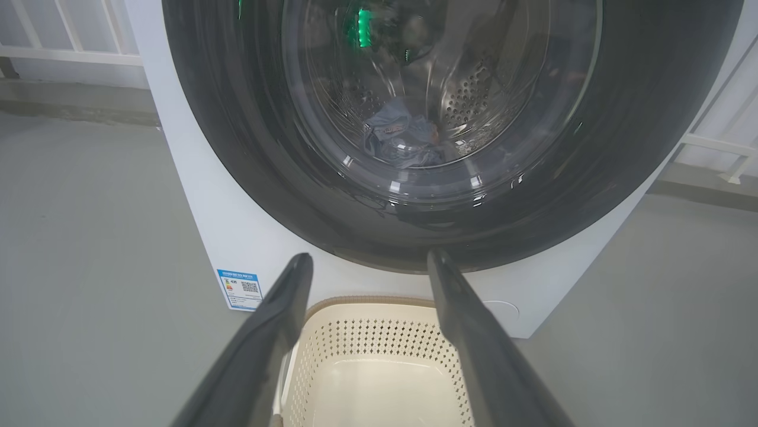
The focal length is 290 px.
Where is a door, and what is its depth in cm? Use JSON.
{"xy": [237, 147], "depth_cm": 29.2}
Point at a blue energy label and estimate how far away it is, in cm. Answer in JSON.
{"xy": [240, 289], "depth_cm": 47.0}
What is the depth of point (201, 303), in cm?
54.0
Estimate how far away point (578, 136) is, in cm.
28.1
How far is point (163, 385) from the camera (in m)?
0.423
